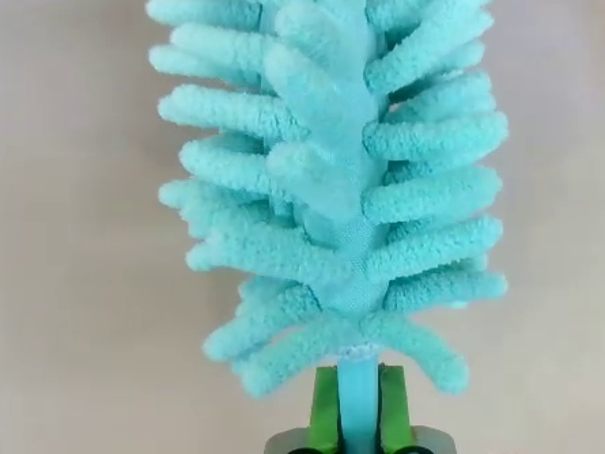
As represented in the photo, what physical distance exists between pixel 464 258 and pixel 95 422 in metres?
0.199

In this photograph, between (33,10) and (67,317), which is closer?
(33,10)

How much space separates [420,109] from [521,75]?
0.394 ft

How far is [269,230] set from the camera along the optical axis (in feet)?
0.321

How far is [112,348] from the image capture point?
0.201m

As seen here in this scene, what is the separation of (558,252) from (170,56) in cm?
20.0

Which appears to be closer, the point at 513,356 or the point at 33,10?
the point at 33,10

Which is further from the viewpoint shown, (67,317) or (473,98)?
(67,317)

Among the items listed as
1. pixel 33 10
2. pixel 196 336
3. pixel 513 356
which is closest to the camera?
pixel 33 10

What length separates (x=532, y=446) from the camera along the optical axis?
0.894ft

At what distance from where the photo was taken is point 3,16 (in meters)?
0.146

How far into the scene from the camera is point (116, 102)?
0.545 feet

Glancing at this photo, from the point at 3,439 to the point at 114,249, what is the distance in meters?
0.133

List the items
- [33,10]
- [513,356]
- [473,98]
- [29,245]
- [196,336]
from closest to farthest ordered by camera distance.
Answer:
1. [473,98]
2. [33,10]
3. [29,245]
4. [196,336]
5. [513,356]

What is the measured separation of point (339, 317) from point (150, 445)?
17.4 cm

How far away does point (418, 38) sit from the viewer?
0.281ft

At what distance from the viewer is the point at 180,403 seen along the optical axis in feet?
0.711

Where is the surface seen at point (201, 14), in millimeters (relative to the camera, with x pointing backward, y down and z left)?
(-96, -45, 22)

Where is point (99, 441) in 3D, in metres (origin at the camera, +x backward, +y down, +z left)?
(-0.218, 0.104, 0.106)

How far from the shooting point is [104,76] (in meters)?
0.162

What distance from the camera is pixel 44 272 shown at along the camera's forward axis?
184 millimetres

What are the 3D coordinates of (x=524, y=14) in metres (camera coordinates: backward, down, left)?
(-0.175, -0.090, -0.087)

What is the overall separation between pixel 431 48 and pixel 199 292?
144mm
